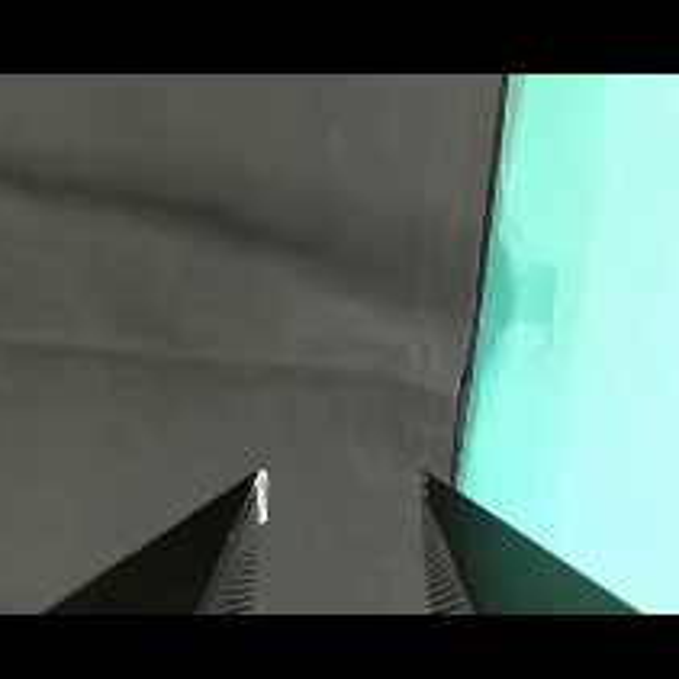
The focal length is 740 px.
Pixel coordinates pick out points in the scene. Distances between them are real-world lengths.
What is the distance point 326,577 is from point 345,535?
24 mm

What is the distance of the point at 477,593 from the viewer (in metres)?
0.122

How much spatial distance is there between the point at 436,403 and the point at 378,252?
2.58 inches

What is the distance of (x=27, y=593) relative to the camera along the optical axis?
0.342 meters

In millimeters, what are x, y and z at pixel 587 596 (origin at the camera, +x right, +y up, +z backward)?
(36, -38, -109)

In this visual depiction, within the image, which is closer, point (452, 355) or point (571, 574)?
point (571, 574)

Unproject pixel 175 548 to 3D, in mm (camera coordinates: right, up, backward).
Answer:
(-27, -35, -121)

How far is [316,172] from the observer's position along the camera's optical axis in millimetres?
278

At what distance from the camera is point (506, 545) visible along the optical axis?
0.417 ft

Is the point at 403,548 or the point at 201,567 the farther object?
the point at 403,548

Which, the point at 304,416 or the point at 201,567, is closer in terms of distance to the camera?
the point at 201,567

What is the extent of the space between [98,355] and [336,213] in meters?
0.117

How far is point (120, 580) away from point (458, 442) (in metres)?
0.211

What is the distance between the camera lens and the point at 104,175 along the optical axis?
0.937ft

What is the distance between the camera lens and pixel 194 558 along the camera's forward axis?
0.384 feet

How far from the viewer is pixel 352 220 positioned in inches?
11.12

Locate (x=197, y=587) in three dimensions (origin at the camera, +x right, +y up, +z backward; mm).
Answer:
(-21, -38, -109)

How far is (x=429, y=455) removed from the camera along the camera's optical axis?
30.5cm

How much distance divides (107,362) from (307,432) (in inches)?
3.53

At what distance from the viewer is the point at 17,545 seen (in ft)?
1.097

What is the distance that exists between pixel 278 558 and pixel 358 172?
0.559 ft
